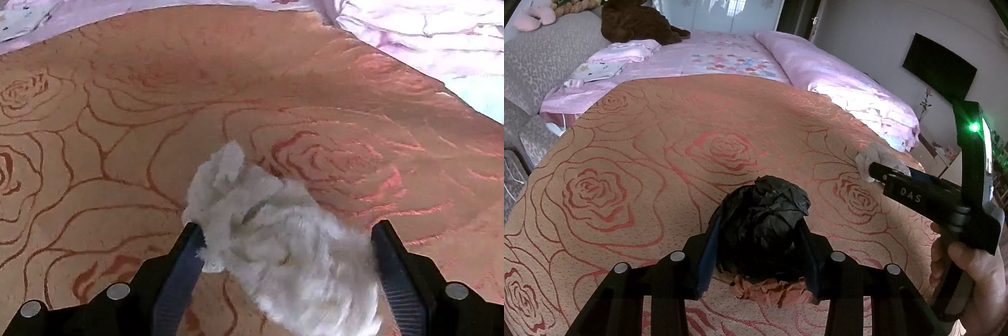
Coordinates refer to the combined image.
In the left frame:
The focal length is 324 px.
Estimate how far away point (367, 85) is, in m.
0.24
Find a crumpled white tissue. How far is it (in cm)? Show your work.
Location: (286, 250)
Edge pixels: (251, 300), (320, 206)
Span in pixels = √((320 − 251)² + (300 − 206)²) = 117 px
True span ≈ 3.9 cm
Depth = focal length × true span / span in pixels = 324 × 3.9 / 117 = 10.8 cm
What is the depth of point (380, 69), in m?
0.26
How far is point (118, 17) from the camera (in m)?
0.32
